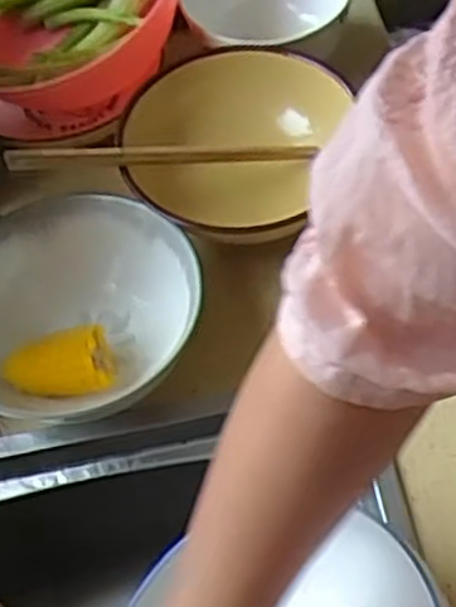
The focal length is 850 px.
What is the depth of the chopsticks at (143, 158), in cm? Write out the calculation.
Edge pixels: (3, 160), (318, 153)
Physical size: about 22.7 cm
Apparent size = sqrt((318 - 3)^2 + (160 - 153)^2) = 315 px
Distance = focal length * physical size / apparent size = 850 * 22.7 / 315 = 61.3 cm
